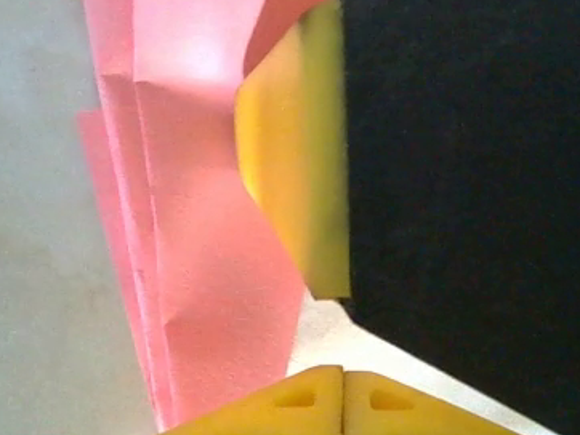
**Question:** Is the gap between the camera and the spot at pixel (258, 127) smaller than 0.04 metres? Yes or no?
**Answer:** No.

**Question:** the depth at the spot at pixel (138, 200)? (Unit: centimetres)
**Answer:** It's roughly 10.0 centimetres from the lens.

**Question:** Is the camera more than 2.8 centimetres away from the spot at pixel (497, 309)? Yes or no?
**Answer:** Yes.

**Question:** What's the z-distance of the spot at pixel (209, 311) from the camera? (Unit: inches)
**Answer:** It's roughly 4.2 inches from the lens.

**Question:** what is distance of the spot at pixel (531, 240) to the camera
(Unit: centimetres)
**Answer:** Depth: 5.6 centimetres.

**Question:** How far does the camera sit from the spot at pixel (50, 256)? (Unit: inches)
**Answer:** Its depth is about 3.8 inches.

